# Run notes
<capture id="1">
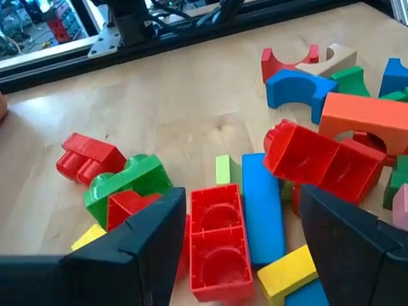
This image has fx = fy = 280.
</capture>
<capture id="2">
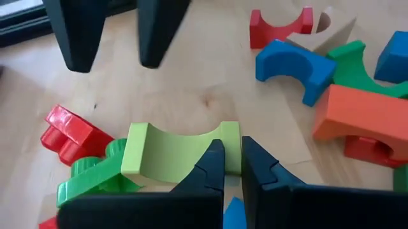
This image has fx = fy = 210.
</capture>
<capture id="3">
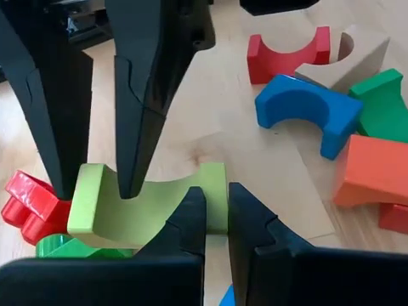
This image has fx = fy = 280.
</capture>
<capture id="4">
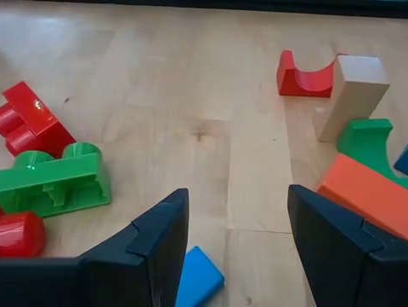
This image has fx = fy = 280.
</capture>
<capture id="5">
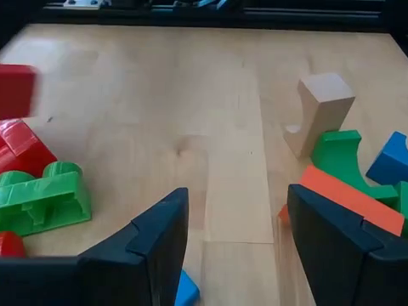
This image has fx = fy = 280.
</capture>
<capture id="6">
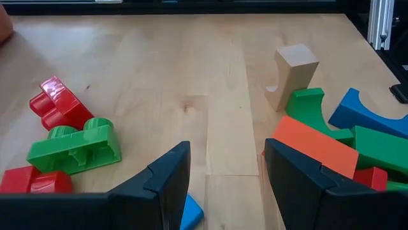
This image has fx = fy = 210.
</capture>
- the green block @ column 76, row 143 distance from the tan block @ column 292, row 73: 0.197 m
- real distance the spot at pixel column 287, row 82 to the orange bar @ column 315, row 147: 0.070 m
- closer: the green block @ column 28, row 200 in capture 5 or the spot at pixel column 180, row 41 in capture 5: The green block @ column 28, row 200 in capture 5
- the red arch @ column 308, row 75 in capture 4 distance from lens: 0.257 m
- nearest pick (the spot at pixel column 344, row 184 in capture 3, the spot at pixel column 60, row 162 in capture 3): The spot at pixel column 60, row 162 in capture 3
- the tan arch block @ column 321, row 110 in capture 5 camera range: 0.190 m
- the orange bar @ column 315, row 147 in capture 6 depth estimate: 0.152 m
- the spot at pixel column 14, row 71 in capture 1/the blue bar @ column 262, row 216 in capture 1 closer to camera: The blue bar @ column 262, row 216 in capture 1
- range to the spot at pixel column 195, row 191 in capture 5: 0.207 m
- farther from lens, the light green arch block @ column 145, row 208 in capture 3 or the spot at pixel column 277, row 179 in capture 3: The spot at pixel column 277, row 179 in capture 3
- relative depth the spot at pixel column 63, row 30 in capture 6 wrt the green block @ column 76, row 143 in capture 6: 0.177 m
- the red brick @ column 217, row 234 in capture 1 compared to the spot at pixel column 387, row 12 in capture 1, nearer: The red brick @ column 217, row 234 in capture 1
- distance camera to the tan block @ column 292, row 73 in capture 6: 0.187 m
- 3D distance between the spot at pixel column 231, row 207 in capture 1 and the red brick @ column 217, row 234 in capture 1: 0.022 m
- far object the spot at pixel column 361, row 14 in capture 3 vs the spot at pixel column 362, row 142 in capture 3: The spot at pixel column 361, row 14 in capture 3
